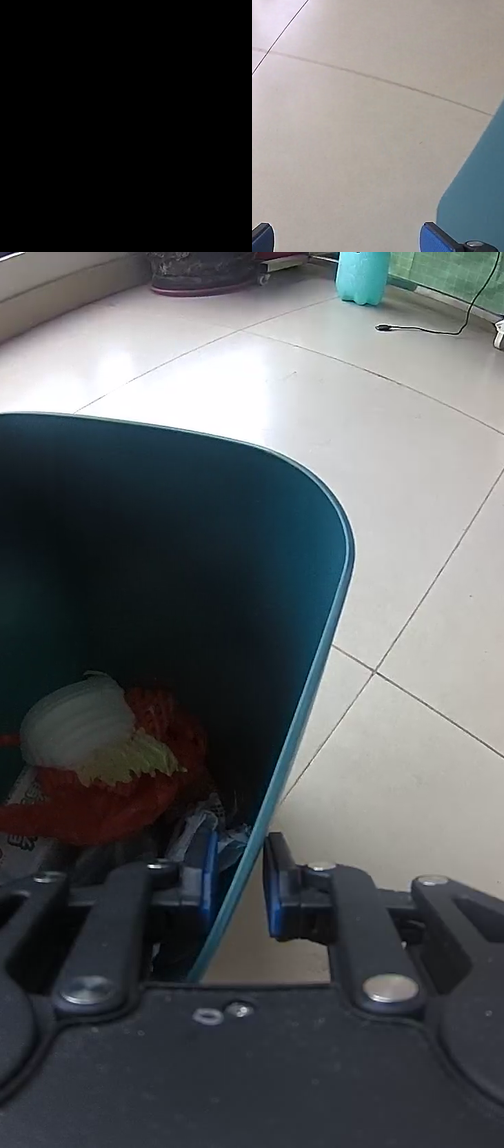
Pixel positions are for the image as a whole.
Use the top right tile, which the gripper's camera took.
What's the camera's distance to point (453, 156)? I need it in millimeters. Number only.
506

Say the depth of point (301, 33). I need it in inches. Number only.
24.8

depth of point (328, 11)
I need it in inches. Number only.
26.9

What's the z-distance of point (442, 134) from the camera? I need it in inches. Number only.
20.8

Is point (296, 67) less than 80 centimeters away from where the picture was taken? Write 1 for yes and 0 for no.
1

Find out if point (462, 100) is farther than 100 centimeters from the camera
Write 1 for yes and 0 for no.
0

